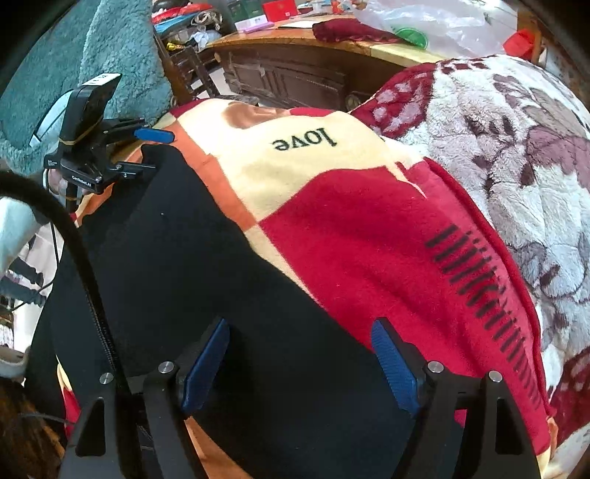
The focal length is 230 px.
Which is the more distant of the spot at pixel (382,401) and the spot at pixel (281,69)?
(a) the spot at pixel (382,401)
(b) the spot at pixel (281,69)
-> (b) the spot at pixel (281,69)
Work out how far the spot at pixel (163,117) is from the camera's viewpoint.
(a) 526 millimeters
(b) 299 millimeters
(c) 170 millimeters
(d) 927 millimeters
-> (b) 299 millimeters
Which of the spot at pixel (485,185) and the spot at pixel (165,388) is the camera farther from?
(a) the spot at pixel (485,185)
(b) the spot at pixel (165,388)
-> (a) the spot at pixel (485,185)
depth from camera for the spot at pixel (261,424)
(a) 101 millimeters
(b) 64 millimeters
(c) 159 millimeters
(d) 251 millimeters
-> (a) 101 millimeters
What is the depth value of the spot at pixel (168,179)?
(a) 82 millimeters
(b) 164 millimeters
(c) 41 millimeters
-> (b) 164 millimeters
